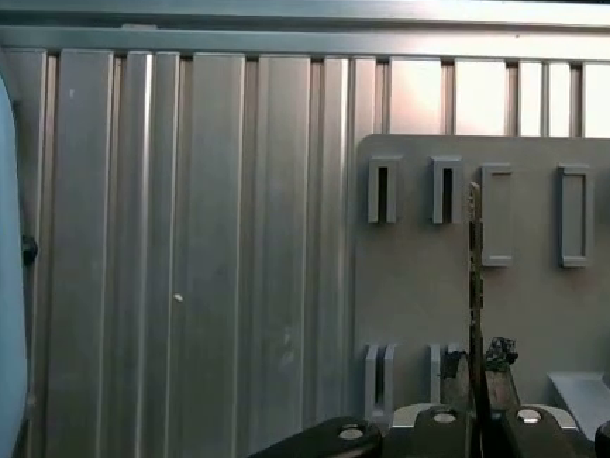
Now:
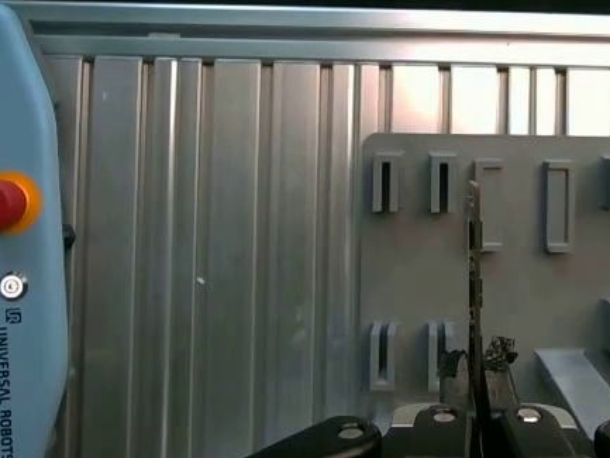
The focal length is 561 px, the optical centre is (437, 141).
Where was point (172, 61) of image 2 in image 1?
[147, 55]
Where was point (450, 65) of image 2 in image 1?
[454, 59]
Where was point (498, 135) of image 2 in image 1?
[506, 137]
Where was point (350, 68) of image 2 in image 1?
[343, 62]
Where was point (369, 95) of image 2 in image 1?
[365, 92]
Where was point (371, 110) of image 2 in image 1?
[367, 109]
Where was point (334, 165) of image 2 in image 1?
[326, 170]
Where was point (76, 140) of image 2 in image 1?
[40, 142]
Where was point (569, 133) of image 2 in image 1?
[586, 134]
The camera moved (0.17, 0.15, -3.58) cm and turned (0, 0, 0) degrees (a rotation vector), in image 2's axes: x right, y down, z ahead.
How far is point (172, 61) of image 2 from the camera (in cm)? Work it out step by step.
In image 1: (147, 55)
Lens distortion: small
Without the rotation = (147, 55) rotated by (0, 0, 0) degrees = (147, 55)
Parallax in x = 147 - 172 = -25 px
Pixels from centre = 147 - 437 = -290 px
Depth = (focal length * move right - pixels from centre * move ahead) / parallax = (561 * 0.17 - (-290) * (-3.58)) / (-25) = (95.37 - 1038.2) / (-25) = -942.83 / (-25) = 37.7 cm
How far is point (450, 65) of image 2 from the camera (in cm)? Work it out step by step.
In image 1: (454, 59)
Lens distortion: small
Without the rotation = (454, 59) rotated by (0, 0, 0) degrees = (454, 59)
Parallax in y = 59 - 65 = -6 px, too small to triangulate
Estimated depth ≈ 37.7 cm
